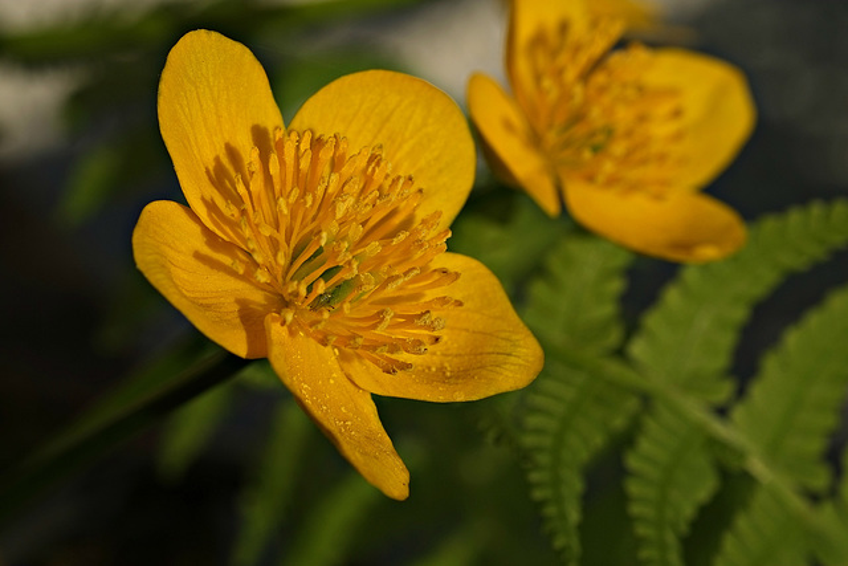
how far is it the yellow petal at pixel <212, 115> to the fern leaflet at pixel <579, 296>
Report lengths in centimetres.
4.8
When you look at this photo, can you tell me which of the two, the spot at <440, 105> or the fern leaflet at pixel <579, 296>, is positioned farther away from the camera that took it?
fern leaflet at pixel <579, 296>
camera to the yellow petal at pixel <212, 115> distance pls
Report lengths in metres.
0.115
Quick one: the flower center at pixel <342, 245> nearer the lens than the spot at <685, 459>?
Yep
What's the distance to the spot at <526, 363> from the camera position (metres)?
0.116
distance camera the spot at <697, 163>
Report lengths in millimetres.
156
